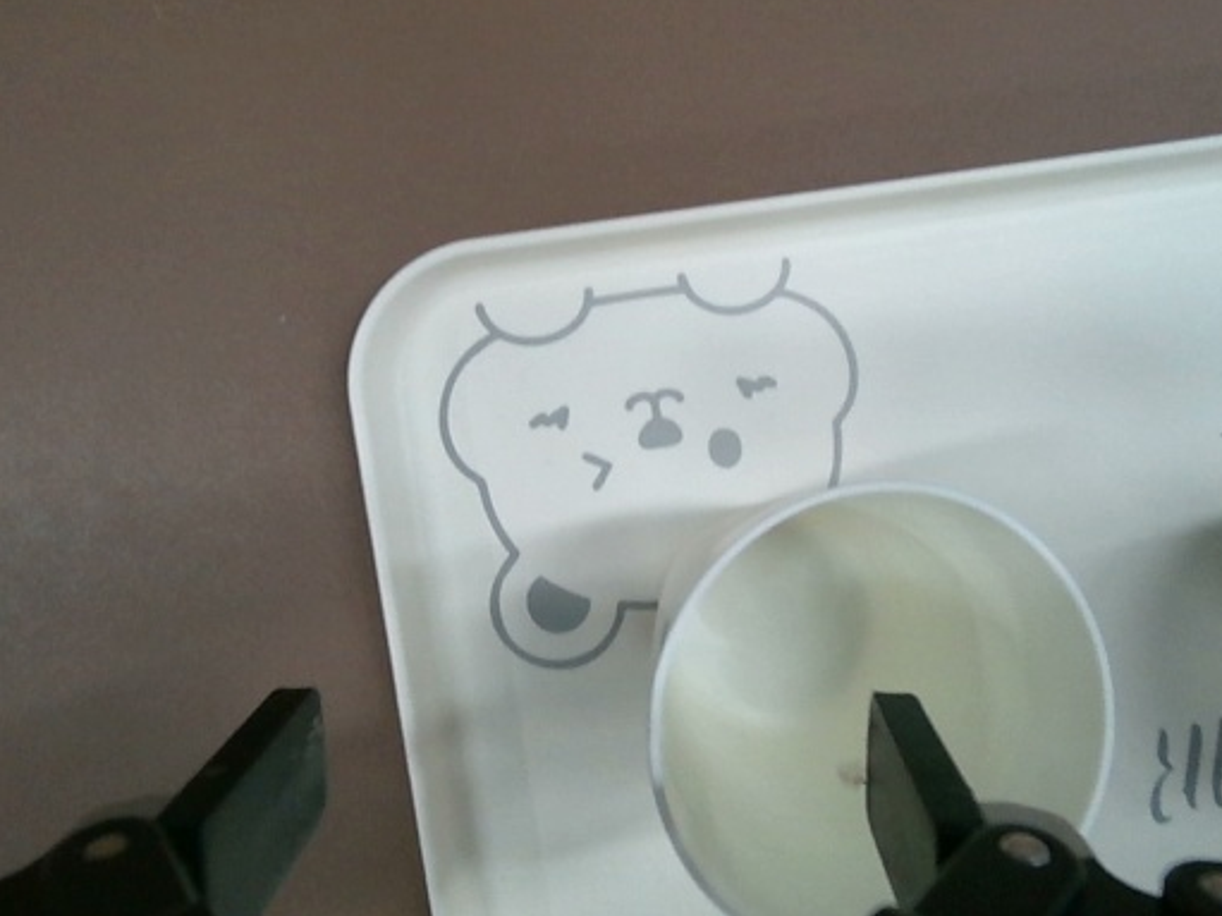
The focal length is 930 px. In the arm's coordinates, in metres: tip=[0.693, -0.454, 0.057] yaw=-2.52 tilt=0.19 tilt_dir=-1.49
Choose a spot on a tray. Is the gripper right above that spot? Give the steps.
Tray: pixel (1031, 288)
Going straight down, the gripper lands at: (587, 668)
Gap right in the image ≈ 0.115 m
Gap up in the image ≈ 0.092 m
Image right, in the arm's axes = (cos(yaw), sin(yaw)) = (cos(-2.52), sin(-2.52)) = (-0.813, -0.582)
Image up, in the arm's axes = (-sin(yaw), cos(yaw)) = (0.582, -0.813)
Move = gap right * image right + gap up * image up = 0.115 * (-0.813, -0.582) + 0.092 * (0.582, -0.813) = (-0.040, -0.142) m
New position = tip + move = (0.693, -0.454) + (-0.040, -0.142) = (0.653, -0.596) m
Length of the move = sqrt((-0.040)^2 + (-0.142)^2) = 0.148 m
Lined up (within 0.02 m)? 0.148 >= 0.02, so no
